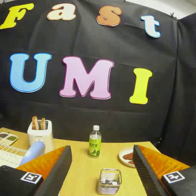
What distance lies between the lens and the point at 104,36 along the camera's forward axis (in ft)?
2.622

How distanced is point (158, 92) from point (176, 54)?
1.511ft

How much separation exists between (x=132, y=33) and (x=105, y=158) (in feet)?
3.235

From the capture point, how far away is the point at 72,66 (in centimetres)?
78.5

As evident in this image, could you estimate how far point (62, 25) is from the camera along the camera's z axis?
0.744 m

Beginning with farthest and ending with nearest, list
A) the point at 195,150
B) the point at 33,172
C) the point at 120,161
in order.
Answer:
1. the point at 195,150
2. the point at 120,161
3. the point at 33,172

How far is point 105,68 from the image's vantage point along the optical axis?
2.695 ft

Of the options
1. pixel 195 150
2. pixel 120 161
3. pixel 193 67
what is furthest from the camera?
pixel 193 67

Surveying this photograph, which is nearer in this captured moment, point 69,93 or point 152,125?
point 69,93

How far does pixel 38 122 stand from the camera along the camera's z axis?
0.624 meters

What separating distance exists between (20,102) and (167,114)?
1.169 meters

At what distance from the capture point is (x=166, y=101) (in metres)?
0.940

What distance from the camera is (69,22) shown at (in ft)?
2.457

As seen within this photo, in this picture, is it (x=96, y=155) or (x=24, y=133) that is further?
(x=24, y=133)

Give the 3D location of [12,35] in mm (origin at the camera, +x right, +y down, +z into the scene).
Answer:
(-671, -546, 687)

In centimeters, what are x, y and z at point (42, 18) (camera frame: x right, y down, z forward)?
(-43.6, -69.2, 70.9)

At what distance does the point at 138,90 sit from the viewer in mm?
882

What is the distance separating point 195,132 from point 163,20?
116.3cm

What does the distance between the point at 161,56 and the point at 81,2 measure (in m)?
0.845

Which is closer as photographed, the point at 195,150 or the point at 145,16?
the point at 195,150

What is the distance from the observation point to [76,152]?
0.635 m

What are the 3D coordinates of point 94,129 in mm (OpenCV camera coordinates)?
(-18, 169, 576)

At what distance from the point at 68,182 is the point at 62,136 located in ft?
1.571
